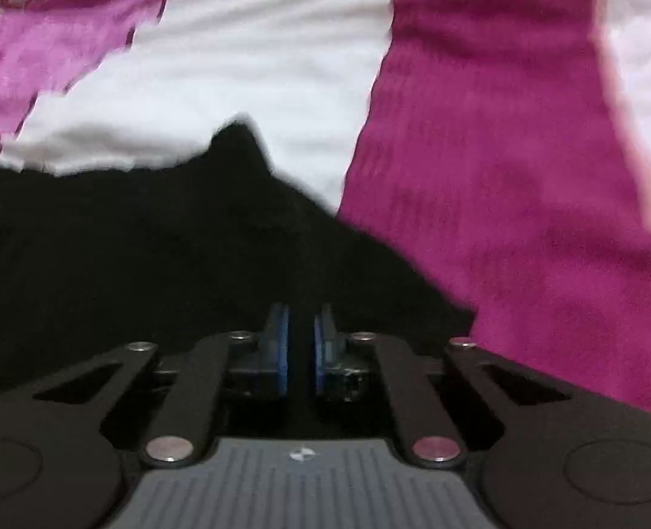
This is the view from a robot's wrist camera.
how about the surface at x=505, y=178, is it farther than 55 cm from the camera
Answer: no
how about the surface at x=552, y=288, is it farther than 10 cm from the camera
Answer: yes
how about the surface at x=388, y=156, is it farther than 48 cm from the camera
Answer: no
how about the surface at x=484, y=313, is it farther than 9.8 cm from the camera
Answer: yes
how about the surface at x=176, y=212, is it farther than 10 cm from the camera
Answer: yes
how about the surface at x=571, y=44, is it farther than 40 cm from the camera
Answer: no
